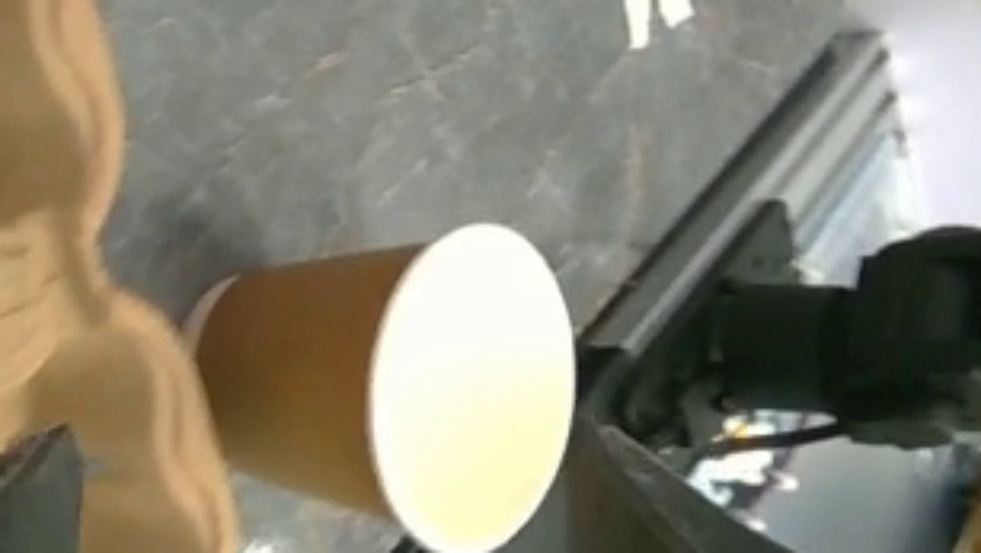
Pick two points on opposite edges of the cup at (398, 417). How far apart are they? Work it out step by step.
Physical span ≈ 7.8 cm
Endpoints: (364, 254), (426, 548)
Span in the image = √((426 - 364)² + (548 - 254)²) = 300 px
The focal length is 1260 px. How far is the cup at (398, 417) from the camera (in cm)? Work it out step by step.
Depth = focal length · physical span / span in the image = 1260 · 7.8 / 300 = 32.8 cm
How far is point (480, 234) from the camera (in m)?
0.334
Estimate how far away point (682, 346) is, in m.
0.595
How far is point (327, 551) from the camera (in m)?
0.429
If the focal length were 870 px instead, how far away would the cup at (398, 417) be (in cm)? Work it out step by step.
Depth = focal length · physical span / span in the image = 870 · 7.8 / 300 = 22.6 cm
